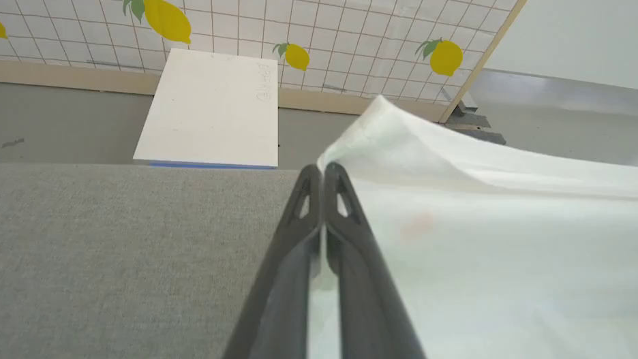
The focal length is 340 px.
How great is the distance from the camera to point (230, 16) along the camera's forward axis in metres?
0.628

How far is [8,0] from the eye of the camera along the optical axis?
55.3cm

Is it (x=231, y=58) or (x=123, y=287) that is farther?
(x=231, y=58)

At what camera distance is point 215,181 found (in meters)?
0.269

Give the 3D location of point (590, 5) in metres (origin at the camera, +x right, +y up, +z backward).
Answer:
(0.746, 0.477, -0.872)

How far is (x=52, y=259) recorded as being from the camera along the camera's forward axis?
0.207m

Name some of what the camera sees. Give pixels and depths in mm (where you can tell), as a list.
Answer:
- worktop [48, 259]: 207 mm
- garment [524, 245]
- white box [210, 109]: 605 mm

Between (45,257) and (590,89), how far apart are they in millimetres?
1593

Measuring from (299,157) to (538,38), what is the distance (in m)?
0.790

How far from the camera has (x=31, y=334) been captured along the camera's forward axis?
0.593ft

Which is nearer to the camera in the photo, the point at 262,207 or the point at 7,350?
the point at 7,350

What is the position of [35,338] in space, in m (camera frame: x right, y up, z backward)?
(-0.155, -0.087, -0.180)

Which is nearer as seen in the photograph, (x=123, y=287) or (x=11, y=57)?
(x=123, y=287)

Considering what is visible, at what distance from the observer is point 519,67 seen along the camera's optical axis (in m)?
1.031

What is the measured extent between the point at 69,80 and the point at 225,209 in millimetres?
710

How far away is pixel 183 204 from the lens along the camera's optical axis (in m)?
0.249

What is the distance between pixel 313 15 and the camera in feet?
2.107

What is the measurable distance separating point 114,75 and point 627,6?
4.445 feet
